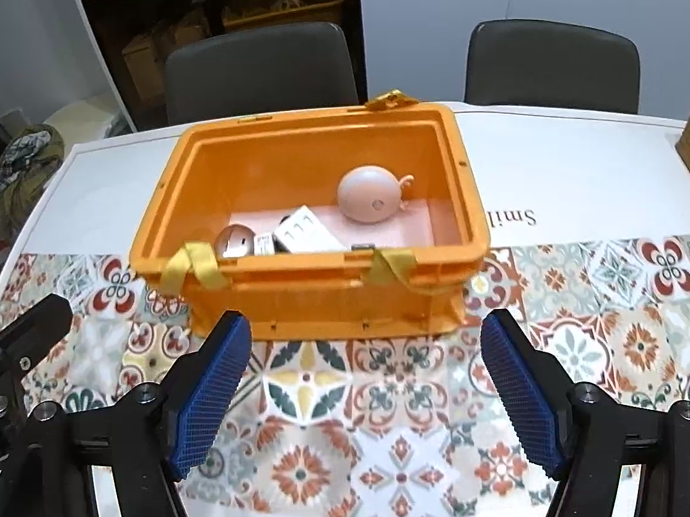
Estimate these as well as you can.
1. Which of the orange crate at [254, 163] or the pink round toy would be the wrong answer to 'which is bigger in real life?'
The pink round toy.
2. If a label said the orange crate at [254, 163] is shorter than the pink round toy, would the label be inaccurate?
Yes.
